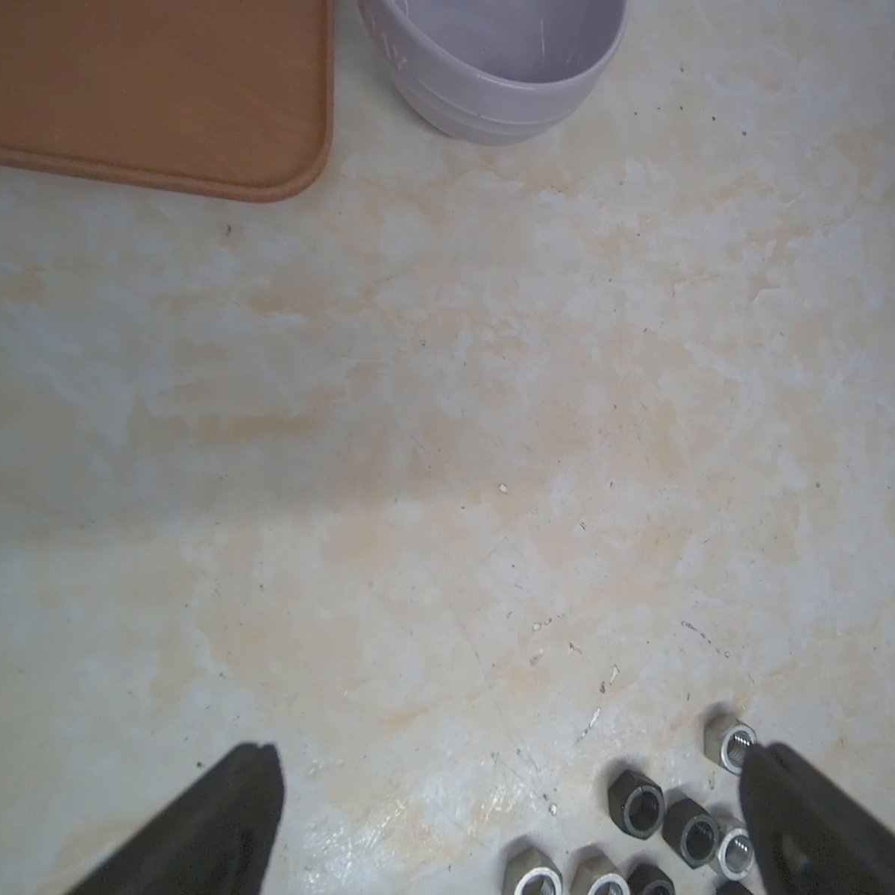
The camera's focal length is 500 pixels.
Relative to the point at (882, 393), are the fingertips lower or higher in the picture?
Lower.
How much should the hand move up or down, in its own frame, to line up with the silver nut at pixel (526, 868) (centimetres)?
Down: 15.8 cm.
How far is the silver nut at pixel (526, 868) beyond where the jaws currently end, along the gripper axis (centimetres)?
6.2 cm.
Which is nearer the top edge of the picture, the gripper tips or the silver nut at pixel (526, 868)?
The gripper tips.
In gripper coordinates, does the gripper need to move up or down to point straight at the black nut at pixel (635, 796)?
Down.
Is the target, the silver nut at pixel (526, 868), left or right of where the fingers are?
Right.
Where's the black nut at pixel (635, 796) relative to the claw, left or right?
Right.
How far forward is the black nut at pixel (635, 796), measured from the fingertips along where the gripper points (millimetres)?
88 mm.
